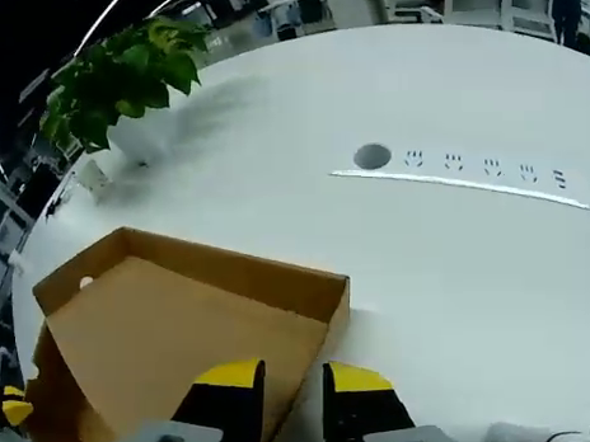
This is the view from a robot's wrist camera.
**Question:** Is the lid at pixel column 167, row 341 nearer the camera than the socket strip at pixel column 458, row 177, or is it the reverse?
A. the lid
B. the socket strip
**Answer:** A

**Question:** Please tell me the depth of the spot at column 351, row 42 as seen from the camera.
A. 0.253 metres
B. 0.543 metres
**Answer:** B

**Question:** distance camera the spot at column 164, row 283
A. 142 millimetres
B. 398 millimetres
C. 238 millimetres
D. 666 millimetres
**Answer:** C

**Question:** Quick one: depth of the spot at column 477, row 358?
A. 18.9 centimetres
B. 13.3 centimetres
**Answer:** B

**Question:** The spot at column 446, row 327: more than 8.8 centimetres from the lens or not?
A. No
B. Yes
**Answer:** B

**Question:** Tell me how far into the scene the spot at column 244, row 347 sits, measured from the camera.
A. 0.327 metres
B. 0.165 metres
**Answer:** B

